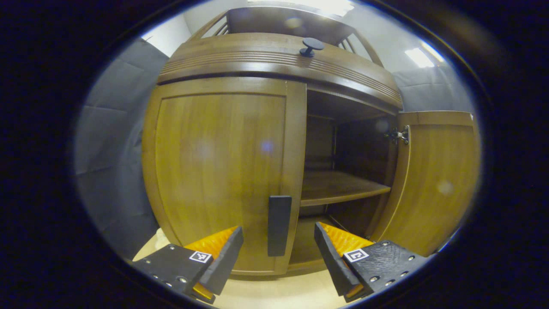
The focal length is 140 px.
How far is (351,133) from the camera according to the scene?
511 millimetres

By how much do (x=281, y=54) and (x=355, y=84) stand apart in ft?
0.562

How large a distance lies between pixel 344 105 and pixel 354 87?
0.081m

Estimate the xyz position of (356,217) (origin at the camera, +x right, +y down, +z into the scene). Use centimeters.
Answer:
(31.7, 26.9, 41.6)

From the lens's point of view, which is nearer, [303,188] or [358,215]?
[303,188]

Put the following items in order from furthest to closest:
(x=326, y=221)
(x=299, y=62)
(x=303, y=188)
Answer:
(x=326, y=221), (x=303, y=188), (x=299, y=62)

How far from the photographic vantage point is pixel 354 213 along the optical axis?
433 mm

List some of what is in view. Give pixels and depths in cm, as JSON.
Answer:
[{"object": "shelf", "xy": [339, 186], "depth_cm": 30.4}, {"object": "double-door shoe cabinet", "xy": [274, 60], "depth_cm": 19.1}]

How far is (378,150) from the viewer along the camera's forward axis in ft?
1.153

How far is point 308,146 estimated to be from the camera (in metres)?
0.636

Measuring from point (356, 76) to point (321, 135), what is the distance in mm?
432

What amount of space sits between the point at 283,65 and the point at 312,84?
6.7 centimetres

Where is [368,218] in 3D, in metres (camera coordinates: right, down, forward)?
(0.327, 0.243, 0.351)

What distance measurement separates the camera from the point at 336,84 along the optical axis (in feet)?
0.702

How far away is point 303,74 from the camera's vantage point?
0.200 meters

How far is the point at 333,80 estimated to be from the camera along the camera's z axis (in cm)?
21.0

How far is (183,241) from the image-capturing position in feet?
0.702

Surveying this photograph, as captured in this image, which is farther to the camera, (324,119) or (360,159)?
(324,119)
